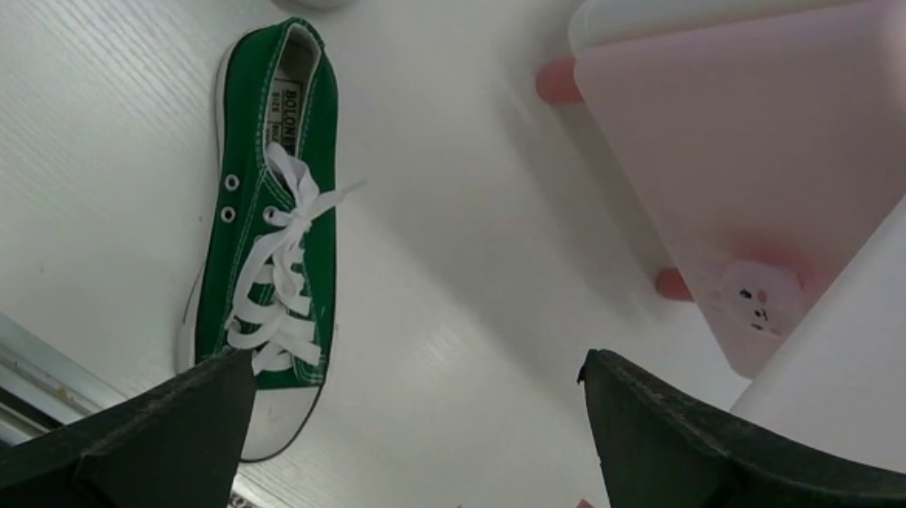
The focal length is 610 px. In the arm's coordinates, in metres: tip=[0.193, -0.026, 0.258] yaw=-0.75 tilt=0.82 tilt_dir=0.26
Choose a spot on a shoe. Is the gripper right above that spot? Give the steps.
Shoe: pixel (260, 301)
Where the gripper would land: (255, 261)
Error right in the picture ≈ 0.003 m
Error up in the picture ≈ -0.023 m
Picture right, in the arm's axes = (cos(yaw), sin(yaw)) = (cos(-0.75), sin(-0.75)) = (0.732, -0.682)
Picture up, in the arm's axes = (-sin(yaw), cos(yaw)) = (0.682, 0.732)
Move = error right × picture right + error up × picture up = 0.003 × (0.732, -0.682) + (-0.023) × (0.682, 0.732) = (-0.013, -0.019) m
Target = tip + move = (0.193, -0.026) + (-0.013, -0.019) = (0.180, -0.045) m
Distance to move = √((-0.013)² + (-0.019)²) = 0.023 m
Lined up (within 0.02 m)? 0.023 ≥ 0.02, so no
